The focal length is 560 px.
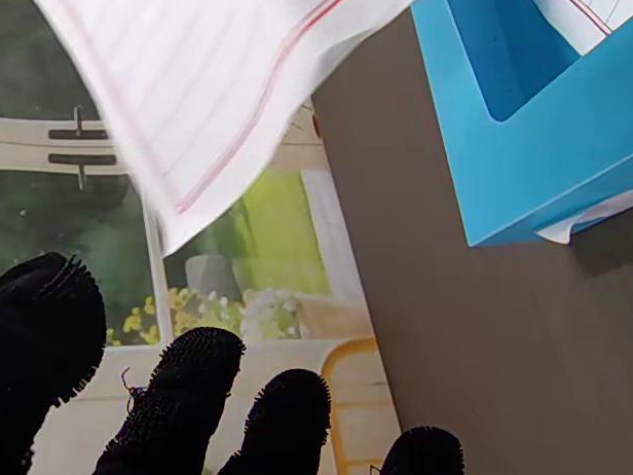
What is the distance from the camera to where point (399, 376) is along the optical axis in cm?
52.4

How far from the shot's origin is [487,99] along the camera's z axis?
1.034 ft

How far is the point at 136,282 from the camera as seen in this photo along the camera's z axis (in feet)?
1.632

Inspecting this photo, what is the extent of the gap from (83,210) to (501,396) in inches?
15.14

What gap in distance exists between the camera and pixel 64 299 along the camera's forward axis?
0.073m

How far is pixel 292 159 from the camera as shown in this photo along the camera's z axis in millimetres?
645

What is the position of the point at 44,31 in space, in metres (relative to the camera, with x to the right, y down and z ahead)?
(-0.310, -0.239, 0.610)

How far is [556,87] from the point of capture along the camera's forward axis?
26.8 cm

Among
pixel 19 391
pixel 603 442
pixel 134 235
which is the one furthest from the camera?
pixel 134 235

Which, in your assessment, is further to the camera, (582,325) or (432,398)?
(432,398)

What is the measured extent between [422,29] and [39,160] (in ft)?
1.238

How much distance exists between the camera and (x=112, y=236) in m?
0.512

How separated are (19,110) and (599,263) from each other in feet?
1.707

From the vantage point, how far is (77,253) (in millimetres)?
489

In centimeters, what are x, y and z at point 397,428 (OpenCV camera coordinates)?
(6.9, 17.1, 52.1)

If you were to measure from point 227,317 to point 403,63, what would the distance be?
10.28 inches

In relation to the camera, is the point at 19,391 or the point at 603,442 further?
the point at 603,442
